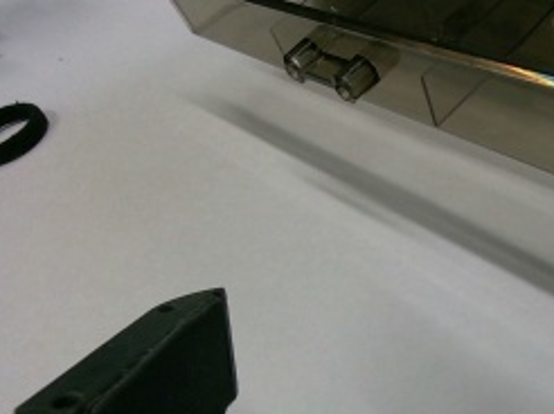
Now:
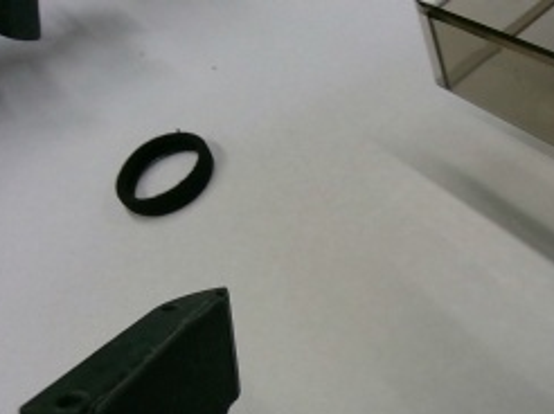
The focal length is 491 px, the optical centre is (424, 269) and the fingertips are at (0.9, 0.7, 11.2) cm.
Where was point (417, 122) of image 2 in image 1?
[208, 75]
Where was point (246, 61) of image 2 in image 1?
[88, 50]
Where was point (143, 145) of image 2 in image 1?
out of view
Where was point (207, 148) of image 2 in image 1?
[42, 114]
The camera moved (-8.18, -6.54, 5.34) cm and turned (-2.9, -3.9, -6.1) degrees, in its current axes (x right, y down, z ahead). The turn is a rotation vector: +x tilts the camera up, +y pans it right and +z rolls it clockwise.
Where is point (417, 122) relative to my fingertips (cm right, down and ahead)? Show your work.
In image 1: (208, 75)
Lens distortion: small
Corrected for the turn = (208, 75) rotated by (2.9, 3.9, 6.1) degrees = (265, 31)
Parallax in x = 265 - 417 = -152 px
Pixels from centre = 265 - 424 = -159 px
Depth = (focal length * move right - pixels from centre * move ahead) / parallax = (491 * (-8.18) - (-159) * 5.34) / (-152) = (-4016.38 - (-849.06)) / (-152) = -3167.32 / (-152) = 20.8 cm
Right of the camera = (x - centre x) * depth / focal length = (417 - 424) * 20.8 / 491 = -0.3 cm
Down from the camera = (y - centre y) * depth / focal length = (122 - 269) * 20.8 / 491 = -6.2 cm
Offset = (right, down, depth) - fingertips = (-0.3, -6.2, 20.8) - (0.9, 0.7, 11.2) = (-1.2, -6.9, 9.6) cm
Between the fingers? no
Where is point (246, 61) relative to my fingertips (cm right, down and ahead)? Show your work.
In image 1: (88, 50)
Lens distortion: small
Corrected for the turn = (88, 50) rotated by (2.9, 3.9, 6.1) degrees = (153, -3)
Parallax in x = 153 - 246 = -93 px
Pixels from centre = 153 - 424 = -271 px
Depth = (focal length * move right - pixels from centre * move ahead) / parallax = (491 * (-8.18) - (-271) * 5.34) / (-93) = (-4016.38 - (-1447.14)) / (-93) = -2569.24 / (-93) = 27.6 cm
Right of the camera = (x - centre x) * depth / focal length = (246 - 424) * 27.6 / 491 = -10.0 cm
Down from the camera = (y - centre y) * depth / focal length = (61 - 269) * 27.6 / 491 = -11.7 cm
Offset = (right, down, depth) - fingertips = (-10.0, -11.7, 27.6) - (0.9, 0.7, 11.2) = (-10.9, -12.4, 16.4) cm
Between the fingers? no
